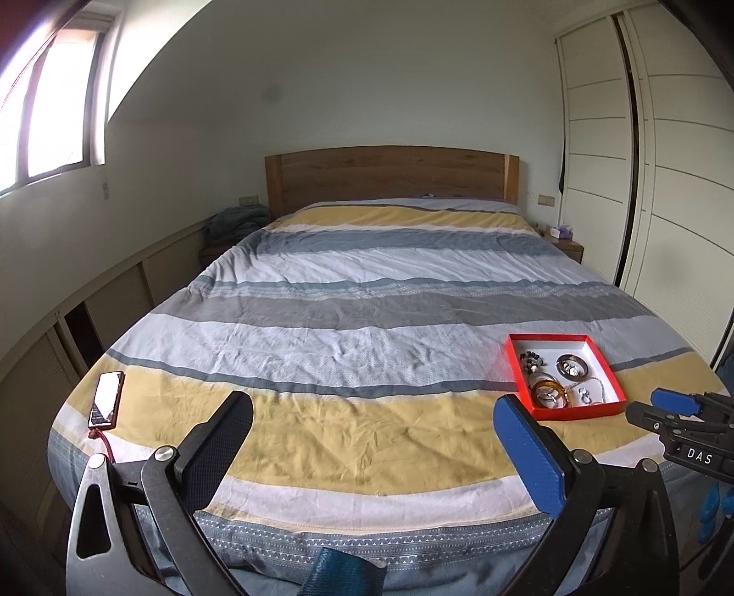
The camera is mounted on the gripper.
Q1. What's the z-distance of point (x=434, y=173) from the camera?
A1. 178.7 centimetres

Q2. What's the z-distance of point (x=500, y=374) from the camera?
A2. 47.5 centimetres

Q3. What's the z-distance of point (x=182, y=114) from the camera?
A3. 119.9 centimetres

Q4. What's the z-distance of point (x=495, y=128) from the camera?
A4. 164.0 centimetres

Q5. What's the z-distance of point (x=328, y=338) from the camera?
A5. 59.2 centimetres

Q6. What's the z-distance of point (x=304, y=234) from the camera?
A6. 141.1 centimetres

